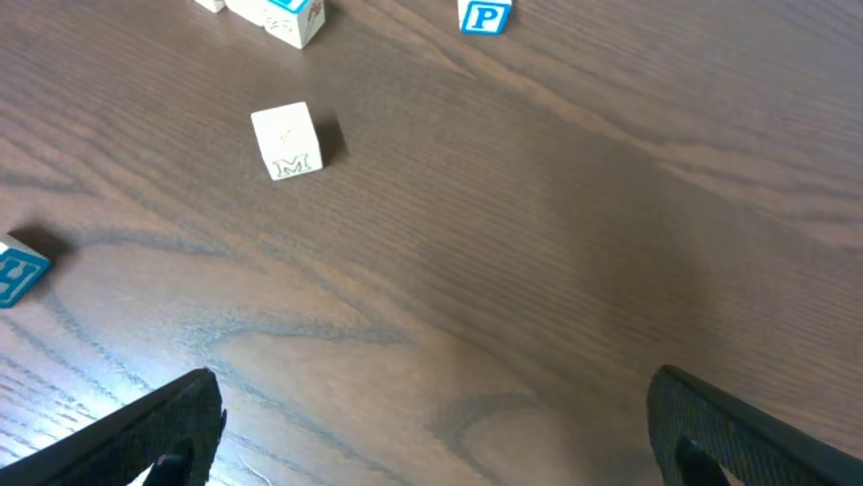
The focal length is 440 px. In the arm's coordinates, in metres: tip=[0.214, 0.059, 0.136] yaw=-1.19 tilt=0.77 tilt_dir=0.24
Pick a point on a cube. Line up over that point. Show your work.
Cube: pixel (304, 24)
Spot straight below the gripper: (390, 397)
Error right in the picture ≈ -0.065 m
Error up in the picture ≈ 0.221 m
Picture right, in the arm's axes = (cos(yaw), sin(yaw)) = (cos(-1.19), sin(-1.19)) = (0.372, -0.928)
Picture up, in the arm's axes = (-sin(yaw), cos(yaw)) = (0.928, 0.372)
Move = error right × picture right + error up × picture up = -0.065 × (0.372, -0.928) + 0.221 × (0.928, 0.372) = (0.181, 0.143) m
Target = tip + move = (0.214, 0.059) + (0.181, 0.143) = (0.395, 0.202) m
Distance to move = √(0.181² + 0.143²) = 0.231 m
Already lined up (within 0.02 m)? 0.231 ≥ 0.02, so no
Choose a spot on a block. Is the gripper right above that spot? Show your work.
Block: pixel (286, 134)
Spot straight below the gripper: (390, 397)
Error right in the picture ≈ -0.064 m
Error up in the picture ≈ 0.134 m
Picture right, in the arm's axes = (cos(yaw), sin(yaw)) = (cos(-1.19), sin(-1.19)) = (0.372, -0.928)
Picture up, in the arm's axes = (-sin(yaw), cos(yaw)) = (0.928, 0.372)
Move = error right × picture right + error up × picture up = -0.064 × (0.372, -0.928) + 0.134 × (0.928, 0.372) = (0.101, 0.109) m
Target = tip + move = (0.214, 0.059) + (0.101, 0.109) = (0.315, 0.168) m
Distance to move = √(0.101² + 0.109²) = 0.149 m
Lined up (within 0.02 m)? 0.149 ≥ 0.02, so no
